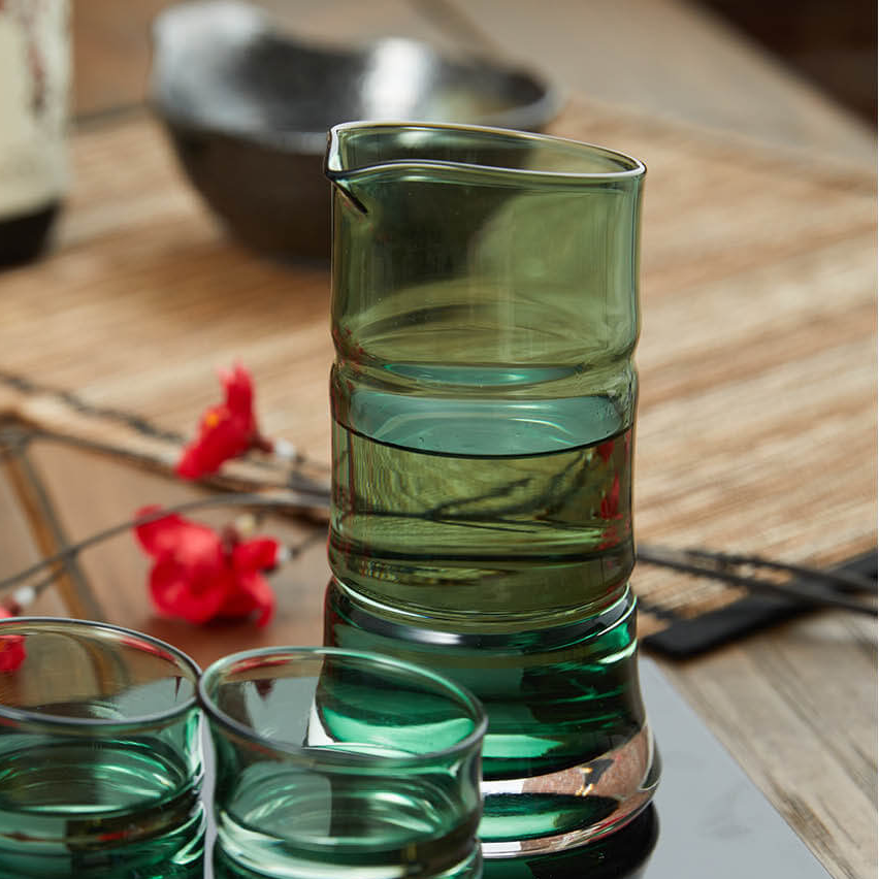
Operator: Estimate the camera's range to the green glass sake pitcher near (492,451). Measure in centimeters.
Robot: 55.5 centimeters.
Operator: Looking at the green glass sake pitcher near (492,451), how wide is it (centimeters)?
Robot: That'd be about 6.2 centimeters.
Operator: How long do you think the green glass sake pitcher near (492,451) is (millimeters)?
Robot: That's around 150 millimeters.
